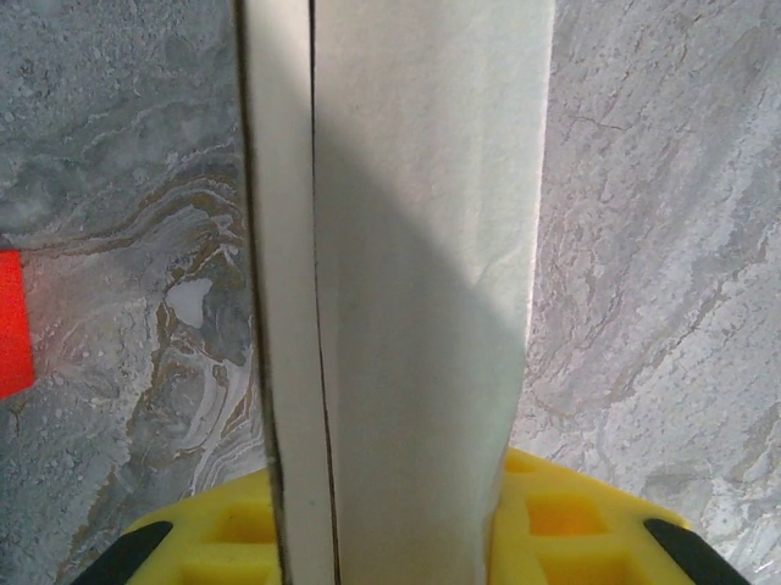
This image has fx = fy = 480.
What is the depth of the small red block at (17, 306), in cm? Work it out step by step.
True size ≈ 5.9 cm
Edge pixels: (17, 252), (17, 393)
Size in pixels = 393 - 252 = 141 px
Depth = focal length · true size / size in pixels = 480 · 5.9 / 141 = 20.1 cm
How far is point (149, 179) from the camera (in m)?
0.191
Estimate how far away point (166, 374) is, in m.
0.205
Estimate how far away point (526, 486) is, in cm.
7.2
